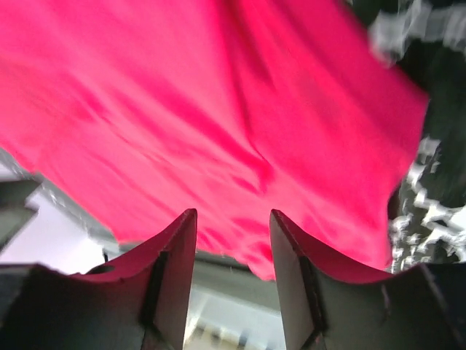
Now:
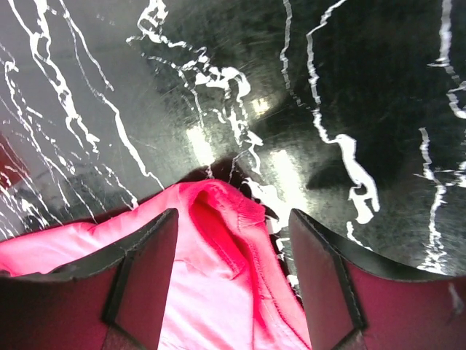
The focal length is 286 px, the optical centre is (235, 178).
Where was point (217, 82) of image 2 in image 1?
out of view
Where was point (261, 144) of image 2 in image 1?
out of view
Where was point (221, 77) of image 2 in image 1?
out of view
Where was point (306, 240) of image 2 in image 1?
on the gripper
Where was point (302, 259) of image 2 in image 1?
on the gripper
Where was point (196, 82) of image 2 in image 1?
out of view
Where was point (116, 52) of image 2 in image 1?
out of view
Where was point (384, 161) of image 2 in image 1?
out of view
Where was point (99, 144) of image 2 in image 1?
out of view
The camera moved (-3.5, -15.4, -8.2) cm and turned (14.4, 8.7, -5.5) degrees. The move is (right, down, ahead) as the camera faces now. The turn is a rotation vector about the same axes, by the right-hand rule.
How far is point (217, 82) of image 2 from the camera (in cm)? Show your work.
Same point in image 1: out of view, so can't triangulate
Estimated depth ≈ 15.0 cm
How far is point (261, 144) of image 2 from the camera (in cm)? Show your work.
Same point in image 1: out of view, so can't triangulate
Estimated depth ≈ 15.7 cm
